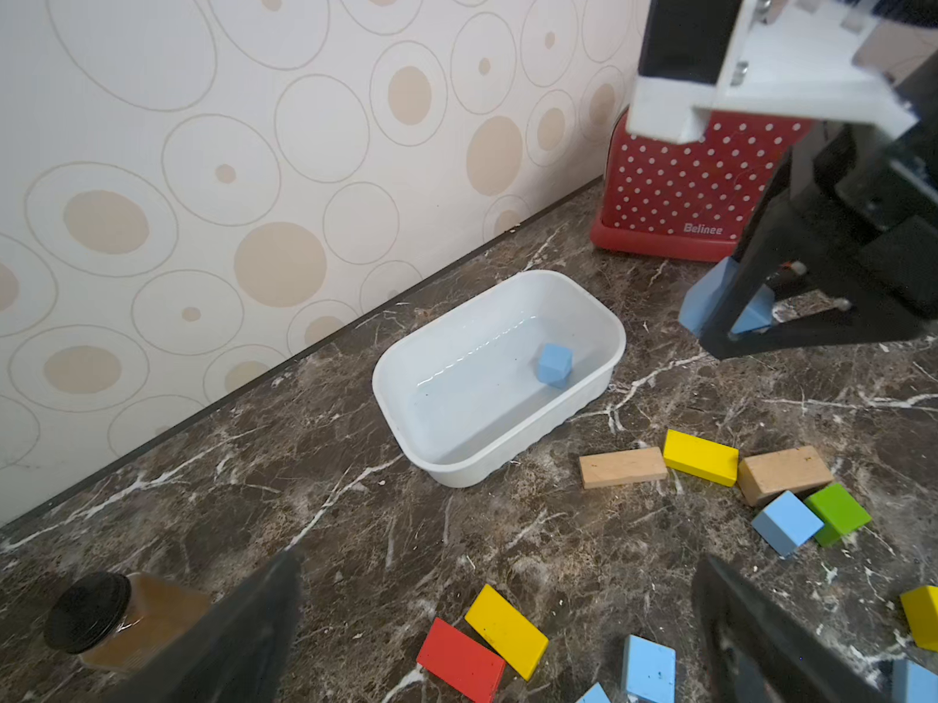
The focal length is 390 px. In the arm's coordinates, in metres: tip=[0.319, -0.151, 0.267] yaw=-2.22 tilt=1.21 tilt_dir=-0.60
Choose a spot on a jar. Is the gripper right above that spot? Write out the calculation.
Jar: at (120, 614)
Where the gripper would land: (551, 677)
Offset right in the image ≈ -0.277 m
Offset up in the image ≈ 0.028 m
Image right, in the arm's axes = (cos(yaw), sin(yaw)) = (cos(-2.22), sin(-2.22)) = (-0.605, -0.797)
Image up, in the arm's axes = (-sin(yaw), cos(yaw)) = (0.797, -0.605)
Move = offset right × image right + offset up × image up = -0.277 × (-0.605, -0.797) + 0.028 × (0.797, -0.605) = (0.190, 0.204) m
New position = tip + move = (0.319, -0.151) + (0.190, 0.204) = (0.509, 0.053) m
Distance to move = √(0.190² + 0.204²) = 0.279 m
Lined up (within 0.02 m)? 0.279 ≥ 0.02, so no
